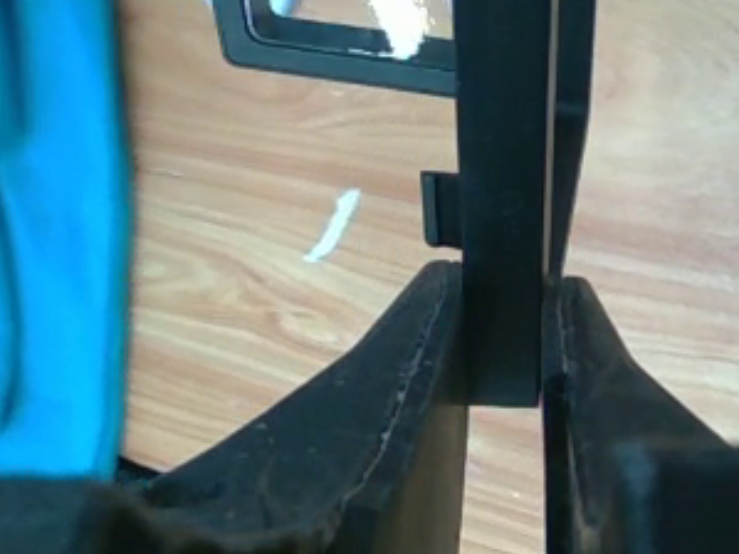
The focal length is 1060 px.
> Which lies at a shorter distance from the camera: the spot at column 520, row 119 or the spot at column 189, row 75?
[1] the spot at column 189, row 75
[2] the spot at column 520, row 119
[2] the spot at column 520, row 119
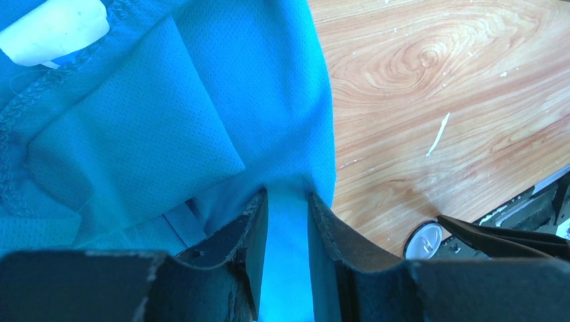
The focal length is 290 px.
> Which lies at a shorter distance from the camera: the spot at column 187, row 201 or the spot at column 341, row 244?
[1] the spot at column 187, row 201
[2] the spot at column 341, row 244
[2] the spot at column 341, row 244
